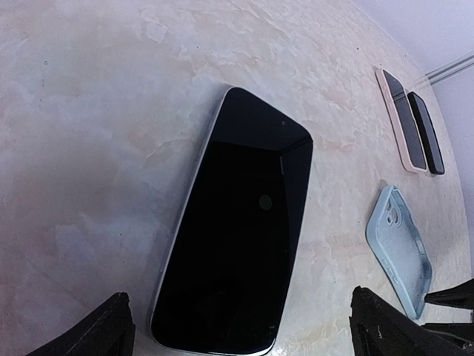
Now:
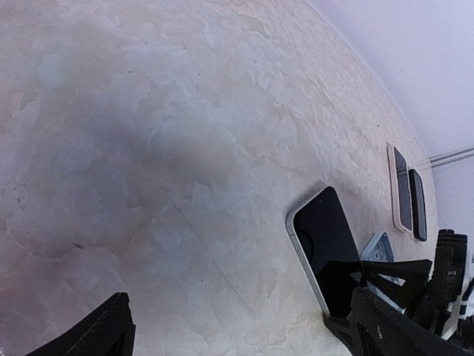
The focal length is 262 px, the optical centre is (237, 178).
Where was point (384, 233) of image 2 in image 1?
[394, 188]
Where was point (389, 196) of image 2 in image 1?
[391, 133]
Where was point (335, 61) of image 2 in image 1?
out of view
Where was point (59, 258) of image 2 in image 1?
out of view
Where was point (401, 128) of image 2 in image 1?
[386, 47]
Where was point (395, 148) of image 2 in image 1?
[384, 72]
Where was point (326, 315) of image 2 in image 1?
moved
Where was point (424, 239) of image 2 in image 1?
[442, 171]
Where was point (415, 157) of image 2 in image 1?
[411, 77]
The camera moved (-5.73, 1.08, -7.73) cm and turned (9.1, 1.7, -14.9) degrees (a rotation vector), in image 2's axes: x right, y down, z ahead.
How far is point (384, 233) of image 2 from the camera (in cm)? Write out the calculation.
Same point in image 1: (394, 188)
Lens distortion: too large to triangulate
Estimated depth ≈ 30.5 cm
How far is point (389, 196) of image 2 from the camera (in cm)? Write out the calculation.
Same point in image 1: (391, 133)
Lens distortion: too large to triangulate
Estimated depth ≈ 37.3 cm
